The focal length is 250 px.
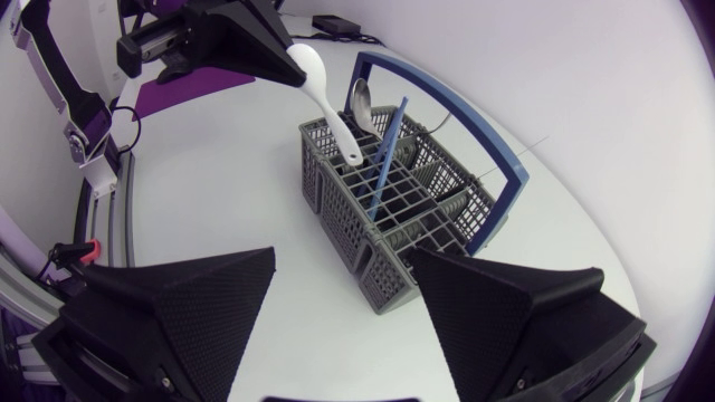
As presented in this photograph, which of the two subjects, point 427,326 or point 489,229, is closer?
point 489,229

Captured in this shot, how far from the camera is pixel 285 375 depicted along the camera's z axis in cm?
21.0

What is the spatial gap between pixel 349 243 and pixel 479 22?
0.72 metres

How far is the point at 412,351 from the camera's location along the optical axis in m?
0.24

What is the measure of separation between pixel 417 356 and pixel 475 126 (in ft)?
0.82

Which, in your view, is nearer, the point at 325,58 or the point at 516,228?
the point at 516,228

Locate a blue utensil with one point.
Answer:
(384, 156)

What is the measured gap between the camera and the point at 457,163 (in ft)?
0.93

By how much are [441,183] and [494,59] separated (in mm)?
536

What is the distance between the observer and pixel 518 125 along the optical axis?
58.7 cm

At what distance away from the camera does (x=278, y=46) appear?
143mm

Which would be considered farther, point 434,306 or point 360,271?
point 360,271

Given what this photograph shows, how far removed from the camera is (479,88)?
0.65 metres

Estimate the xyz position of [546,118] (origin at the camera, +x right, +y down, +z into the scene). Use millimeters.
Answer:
(529, -184, 502)

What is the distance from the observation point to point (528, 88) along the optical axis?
516mm

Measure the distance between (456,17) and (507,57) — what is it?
0.21m

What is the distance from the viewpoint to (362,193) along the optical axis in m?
0.24

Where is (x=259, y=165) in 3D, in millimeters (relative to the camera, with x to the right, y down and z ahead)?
(-144, -37, 400)

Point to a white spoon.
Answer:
(330, 114)

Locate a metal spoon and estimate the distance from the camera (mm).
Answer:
(362, 101), 254 mm
